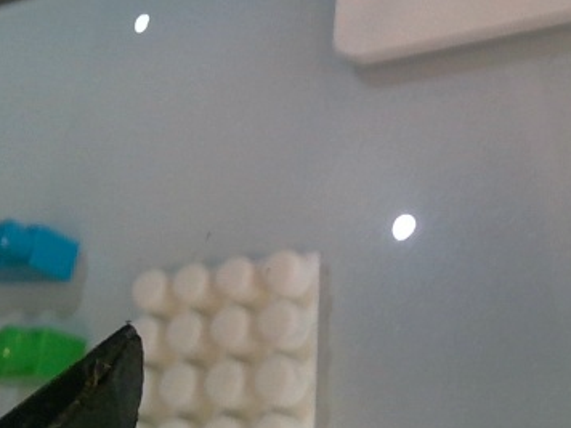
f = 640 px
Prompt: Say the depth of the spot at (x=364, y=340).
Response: 36.7 cm

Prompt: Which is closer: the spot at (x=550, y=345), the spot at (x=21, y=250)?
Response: the spot at (x=550, y=345)

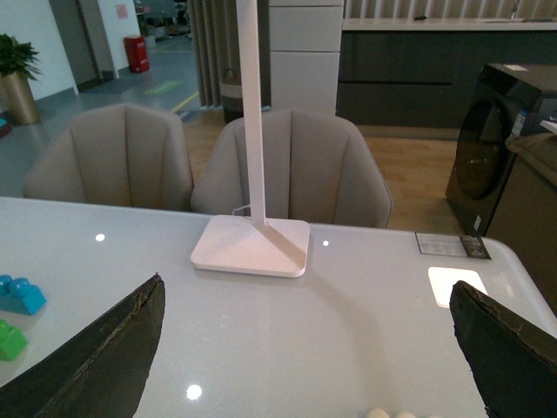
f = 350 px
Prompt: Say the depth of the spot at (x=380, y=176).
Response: 88.5 cm

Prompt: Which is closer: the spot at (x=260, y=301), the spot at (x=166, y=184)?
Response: the spot at (x=260, y=301)

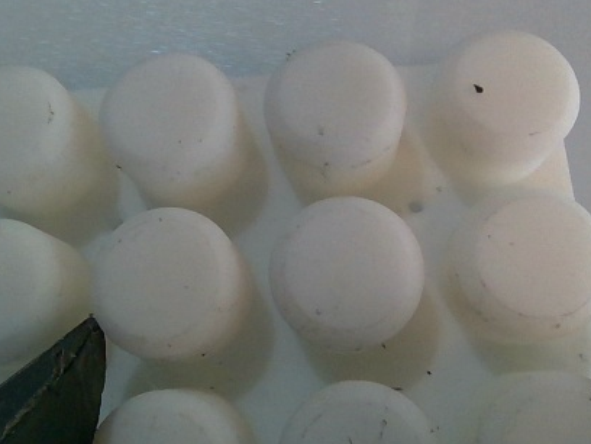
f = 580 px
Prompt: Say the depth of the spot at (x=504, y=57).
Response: 9.9 cm

